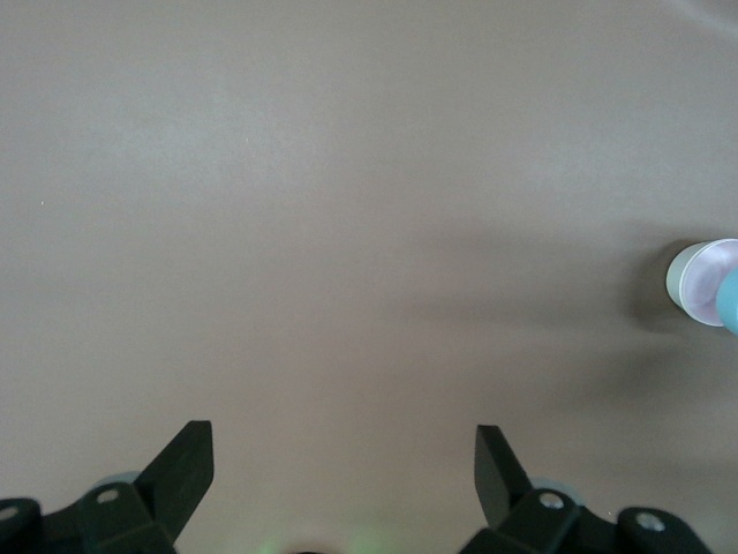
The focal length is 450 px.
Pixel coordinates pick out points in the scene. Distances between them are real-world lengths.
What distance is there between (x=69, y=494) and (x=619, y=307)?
866 mm

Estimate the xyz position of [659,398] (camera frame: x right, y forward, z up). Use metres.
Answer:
(0.435, 0.673, -0.177)

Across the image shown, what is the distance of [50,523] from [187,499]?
1.44 inches

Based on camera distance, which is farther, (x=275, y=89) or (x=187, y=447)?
(x=275, y=89)

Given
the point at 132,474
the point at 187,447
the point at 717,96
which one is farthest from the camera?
the point at 132,474

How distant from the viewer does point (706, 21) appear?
1.889ft

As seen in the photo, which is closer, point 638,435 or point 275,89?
point 275,89

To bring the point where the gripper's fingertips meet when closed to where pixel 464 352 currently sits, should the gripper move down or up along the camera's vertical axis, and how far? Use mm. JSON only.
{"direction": "down", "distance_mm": 40}

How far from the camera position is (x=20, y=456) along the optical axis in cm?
65.7

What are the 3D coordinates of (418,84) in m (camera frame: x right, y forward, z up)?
(0.059, 0.579, 0.256)

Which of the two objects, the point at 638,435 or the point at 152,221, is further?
the point at 638,435

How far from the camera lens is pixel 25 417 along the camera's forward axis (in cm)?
64.6

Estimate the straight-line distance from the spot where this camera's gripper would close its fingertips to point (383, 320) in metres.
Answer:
0.473

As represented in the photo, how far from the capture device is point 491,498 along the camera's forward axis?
132 mm

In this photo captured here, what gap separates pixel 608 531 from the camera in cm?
10.2

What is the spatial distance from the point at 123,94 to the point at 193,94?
0.289 feet

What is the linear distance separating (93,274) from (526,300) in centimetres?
60.6

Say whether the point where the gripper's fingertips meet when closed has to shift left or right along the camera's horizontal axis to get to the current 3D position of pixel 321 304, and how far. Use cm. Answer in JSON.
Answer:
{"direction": "left", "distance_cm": 6.2}

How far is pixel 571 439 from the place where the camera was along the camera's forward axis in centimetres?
68.0

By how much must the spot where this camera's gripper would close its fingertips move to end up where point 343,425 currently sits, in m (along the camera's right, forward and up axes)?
(-0.034, 0.500, -0.151)

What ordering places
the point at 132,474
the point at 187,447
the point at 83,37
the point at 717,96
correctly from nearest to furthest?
the point at 187,447
the point at 83,37
the point at 717,96
the point at 132,474

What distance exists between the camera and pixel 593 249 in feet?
2.060

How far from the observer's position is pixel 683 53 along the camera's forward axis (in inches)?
22.93

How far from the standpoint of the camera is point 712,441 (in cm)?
69.0

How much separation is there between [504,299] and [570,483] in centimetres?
31.8

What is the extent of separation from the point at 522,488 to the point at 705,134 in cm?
68.9

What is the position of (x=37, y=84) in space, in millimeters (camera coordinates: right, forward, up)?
(-425, 562, 250)
